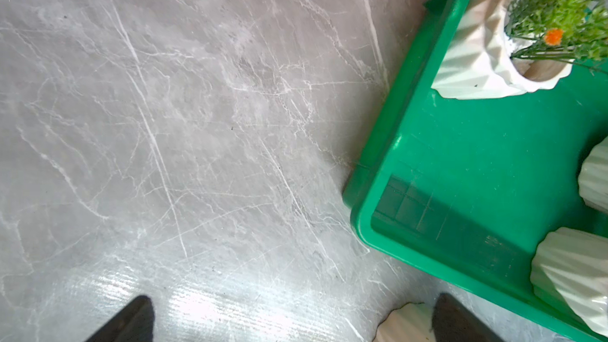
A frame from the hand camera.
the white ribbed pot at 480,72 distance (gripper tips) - 217 mm
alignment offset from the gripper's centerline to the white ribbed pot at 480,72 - right 142 mm; up 36 mm
